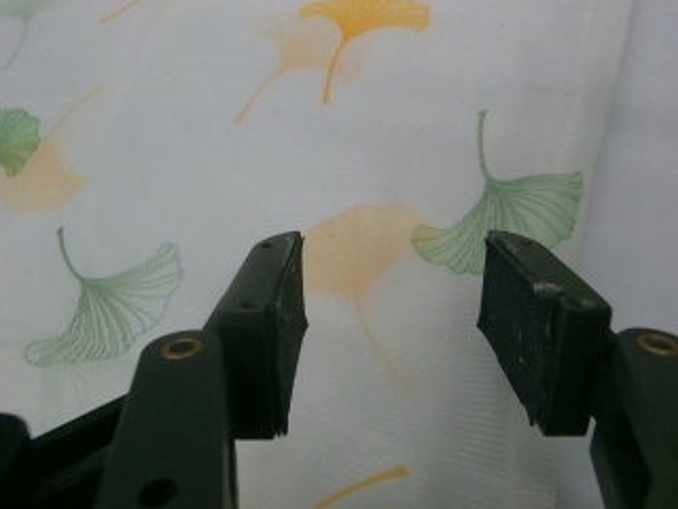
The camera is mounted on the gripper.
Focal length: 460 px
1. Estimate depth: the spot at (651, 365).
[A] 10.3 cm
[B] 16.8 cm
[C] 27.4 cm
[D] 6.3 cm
D
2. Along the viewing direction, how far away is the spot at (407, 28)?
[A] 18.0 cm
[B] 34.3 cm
A
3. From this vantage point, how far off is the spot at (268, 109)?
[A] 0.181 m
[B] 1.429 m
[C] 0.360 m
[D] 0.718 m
A
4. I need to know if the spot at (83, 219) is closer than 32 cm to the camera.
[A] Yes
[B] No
A
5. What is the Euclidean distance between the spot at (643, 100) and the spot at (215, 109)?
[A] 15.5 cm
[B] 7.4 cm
A
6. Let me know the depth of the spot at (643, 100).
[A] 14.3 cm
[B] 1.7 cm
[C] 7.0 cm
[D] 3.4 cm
A
